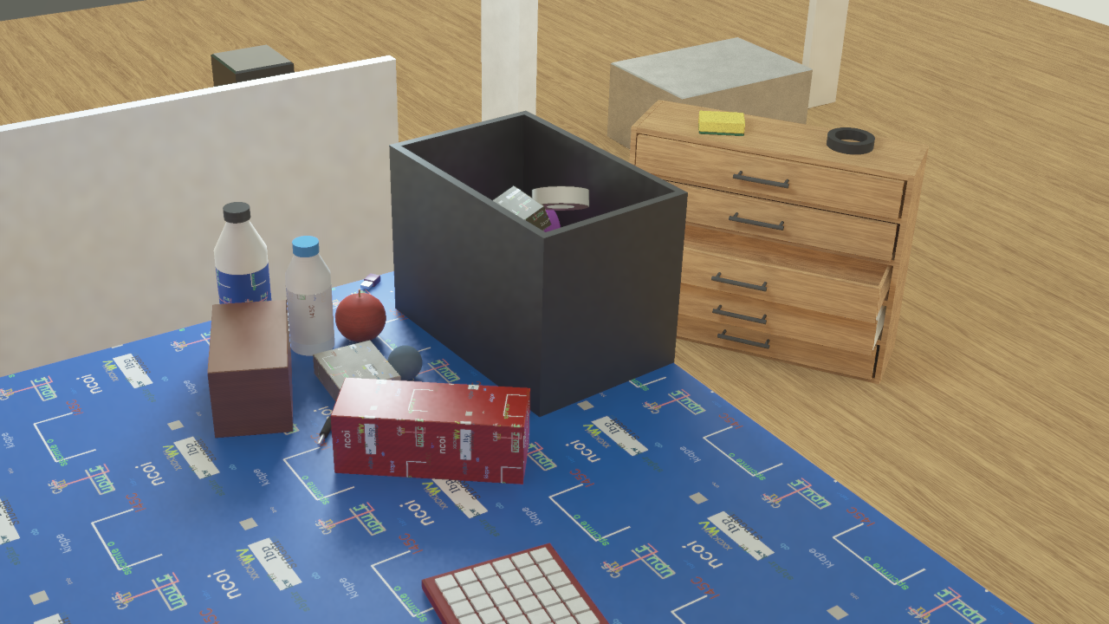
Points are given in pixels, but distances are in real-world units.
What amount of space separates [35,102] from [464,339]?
370.9cm

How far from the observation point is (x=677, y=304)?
1.568 m

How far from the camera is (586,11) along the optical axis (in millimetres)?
5878

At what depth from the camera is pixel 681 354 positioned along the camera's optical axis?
3.397 metres

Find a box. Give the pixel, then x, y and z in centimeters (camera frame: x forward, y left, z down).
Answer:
[431, 431], at (136.5, 12.3, 12.0)

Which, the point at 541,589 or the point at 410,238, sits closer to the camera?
the point at 541,589

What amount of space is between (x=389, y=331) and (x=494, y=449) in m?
0.335

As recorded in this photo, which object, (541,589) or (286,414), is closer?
(541,589)

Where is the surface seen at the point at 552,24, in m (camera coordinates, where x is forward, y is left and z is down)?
(5.706, 0.009, -1.206)

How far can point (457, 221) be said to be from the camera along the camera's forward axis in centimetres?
152.1

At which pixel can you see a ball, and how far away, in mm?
(405, 361), 1534 mm

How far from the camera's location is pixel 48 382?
5.036 ft

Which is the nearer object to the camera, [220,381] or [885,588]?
[885,588]

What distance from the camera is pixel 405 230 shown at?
1623 mm

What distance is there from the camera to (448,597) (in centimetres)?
121.4

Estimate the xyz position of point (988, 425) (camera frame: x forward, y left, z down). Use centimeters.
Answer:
(315.0, -100.5, 26.4)

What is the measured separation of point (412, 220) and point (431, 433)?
0.332 m

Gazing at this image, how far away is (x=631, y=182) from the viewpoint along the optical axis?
1.559 metres

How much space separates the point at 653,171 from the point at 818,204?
1.317 ft
